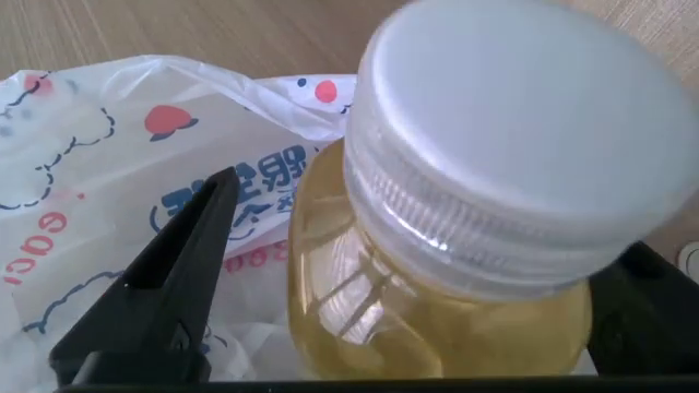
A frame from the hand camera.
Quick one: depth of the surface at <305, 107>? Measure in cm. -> 21.9 cm
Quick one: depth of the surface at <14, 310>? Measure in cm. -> 17.0 cm
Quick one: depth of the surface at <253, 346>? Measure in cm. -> 18.0 cm
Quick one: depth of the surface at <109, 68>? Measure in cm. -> 19.4 cm
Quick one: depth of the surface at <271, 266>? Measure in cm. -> 20.3 cm
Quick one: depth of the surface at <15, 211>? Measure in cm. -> 17.1 cm
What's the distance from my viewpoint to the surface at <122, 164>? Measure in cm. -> 20.0 cm
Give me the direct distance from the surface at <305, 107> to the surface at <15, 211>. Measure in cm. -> 15.7 cm
